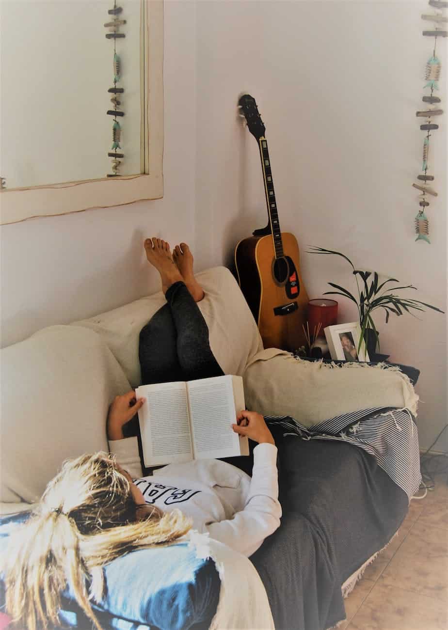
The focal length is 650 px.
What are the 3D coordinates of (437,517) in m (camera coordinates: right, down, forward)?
(0.74, 0.70, 2.25)

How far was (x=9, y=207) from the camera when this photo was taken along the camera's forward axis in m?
1.57

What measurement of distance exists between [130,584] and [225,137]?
6.11 ft

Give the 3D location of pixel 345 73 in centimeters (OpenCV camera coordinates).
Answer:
(47, -94, 251)

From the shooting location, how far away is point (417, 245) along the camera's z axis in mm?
2498

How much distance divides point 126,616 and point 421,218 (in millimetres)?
1891

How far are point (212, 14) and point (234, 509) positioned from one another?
1793 millimetres

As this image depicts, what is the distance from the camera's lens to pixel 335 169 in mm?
2596

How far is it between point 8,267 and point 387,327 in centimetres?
155

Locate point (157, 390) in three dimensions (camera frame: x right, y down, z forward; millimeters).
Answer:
(-172, 196, 1666)

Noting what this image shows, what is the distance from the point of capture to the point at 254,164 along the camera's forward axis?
268 cm

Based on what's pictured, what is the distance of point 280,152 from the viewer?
8.78 ft

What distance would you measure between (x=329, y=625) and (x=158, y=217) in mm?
1403

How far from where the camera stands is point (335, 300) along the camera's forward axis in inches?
104

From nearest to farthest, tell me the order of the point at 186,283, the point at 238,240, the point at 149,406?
the point at 149,406
the point at 186,283
the point at 238,240

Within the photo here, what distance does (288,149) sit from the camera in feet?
8.73

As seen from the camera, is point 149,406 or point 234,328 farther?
point 234,328

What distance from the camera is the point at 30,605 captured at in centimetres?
107

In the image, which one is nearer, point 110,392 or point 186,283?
point 110,392

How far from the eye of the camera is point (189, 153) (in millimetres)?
2449

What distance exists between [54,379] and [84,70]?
90 centimetres

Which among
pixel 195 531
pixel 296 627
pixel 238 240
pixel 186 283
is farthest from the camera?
pixel 238 240
